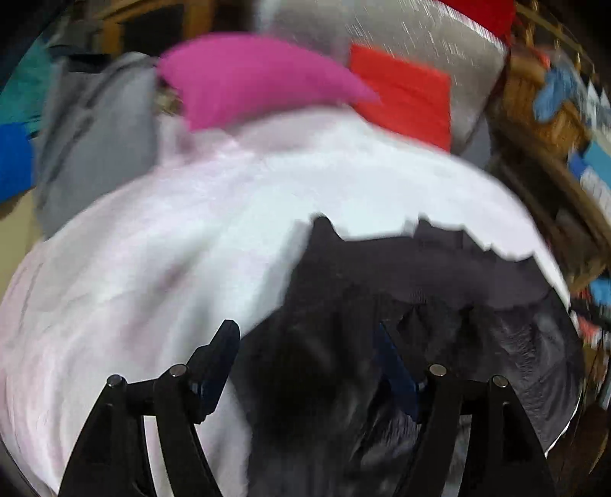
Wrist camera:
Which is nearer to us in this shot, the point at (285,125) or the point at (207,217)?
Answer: the point at (207,217)
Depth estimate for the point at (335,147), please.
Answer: 410 mm
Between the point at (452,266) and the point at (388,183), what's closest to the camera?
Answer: the point at (452,266)
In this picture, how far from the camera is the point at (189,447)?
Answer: 40 mm
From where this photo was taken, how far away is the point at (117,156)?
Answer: 262 mm
